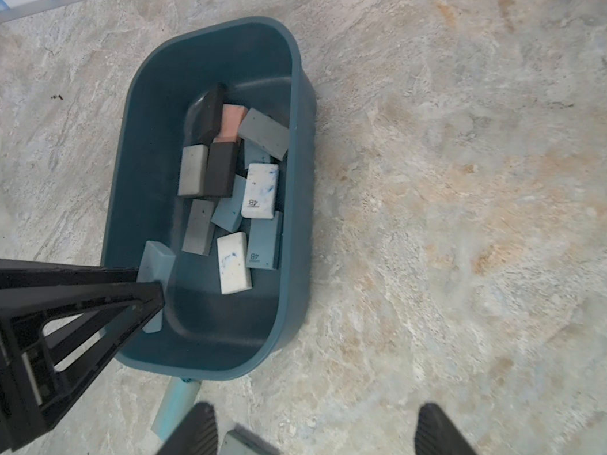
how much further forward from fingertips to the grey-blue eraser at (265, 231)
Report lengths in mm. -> 208
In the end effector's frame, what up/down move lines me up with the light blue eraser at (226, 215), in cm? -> down by 6.7
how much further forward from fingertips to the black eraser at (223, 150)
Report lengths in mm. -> 256
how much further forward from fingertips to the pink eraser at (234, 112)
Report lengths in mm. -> 285
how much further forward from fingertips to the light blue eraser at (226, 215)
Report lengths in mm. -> 228
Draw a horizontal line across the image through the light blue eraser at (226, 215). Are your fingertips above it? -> no
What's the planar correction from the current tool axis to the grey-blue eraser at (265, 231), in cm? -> left by 4.6 / down by 7.1
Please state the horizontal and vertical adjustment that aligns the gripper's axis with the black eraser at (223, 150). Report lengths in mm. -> left by 85 / down by 23
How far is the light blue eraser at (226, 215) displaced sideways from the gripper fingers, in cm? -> left by 8.0
